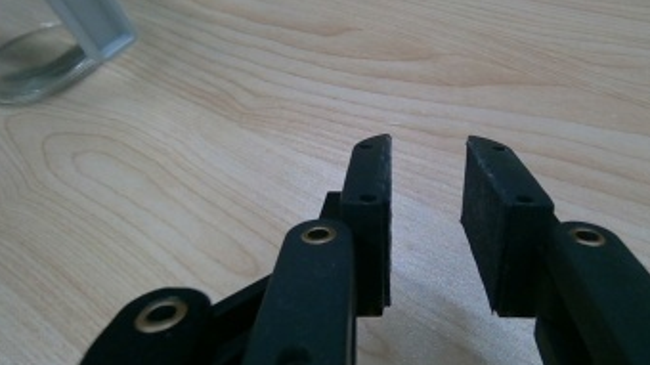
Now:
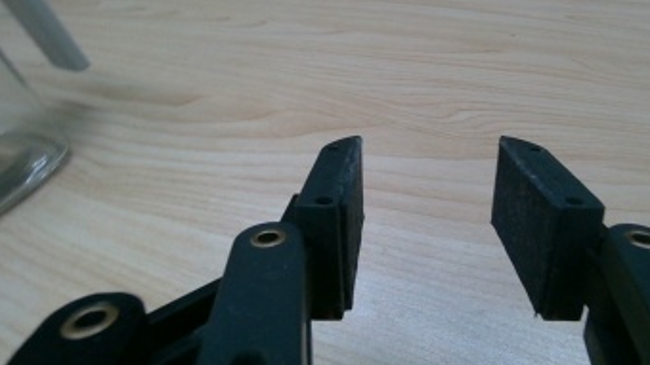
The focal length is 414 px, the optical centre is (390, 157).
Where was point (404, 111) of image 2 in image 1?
[596, 72]
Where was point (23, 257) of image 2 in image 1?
[183, 182]
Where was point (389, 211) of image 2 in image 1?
[595, 193]
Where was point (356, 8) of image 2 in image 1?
out of view
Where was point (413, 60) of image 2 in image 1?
[599, 11]
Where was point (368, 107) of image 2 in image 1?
[550, 63]
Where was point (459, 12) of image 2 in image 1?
out of view
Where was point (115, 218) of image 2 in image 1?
[273, 155]
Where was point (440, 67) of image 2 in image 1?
[635, 24]
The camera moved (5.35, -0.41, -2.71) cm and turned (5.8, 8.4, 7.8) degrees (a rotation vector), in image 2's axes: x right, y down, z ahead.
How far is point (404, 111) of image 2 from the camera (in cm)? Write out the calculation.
Same point in image 1: (596, 72)
Lens distortion: small
Without the rotation = (596, 72) rotated by (-5.8, -8.4, -7.8) degrees = (513, 97)
Shift in x = 513 - 404 = 109 px
Pixels from centre = 513 - 390 = 123 px
Depth = (focal length · move right - pixels from centre · move ahead) / shift = (414 · 5.35 - 123 · (-2.71)) / 109 = (2214.9 - (-333.33)) / 109 = 2548.23 / 109 = 23.4 cm
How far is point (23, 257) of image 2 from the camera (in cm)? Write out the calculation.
Same point in image 1: (183, 182)
Lens distortion: small
Without the rotation = (183, 182) rotated by (-5.8, -8.4, -7.8) degrees = (106, 264)
Shift in x = 106 - 23 = 83 px
Pixels from centre = 106 - 390 = -284 px
Depth = (focal length · move right - pixels from centre · move ahead) / shift = (414 · 5.35 - (-284) · (-2.71)) / 83 = (2214.9 - 769.64) / 83 = 1445.26 / 83 = 17.4 cm
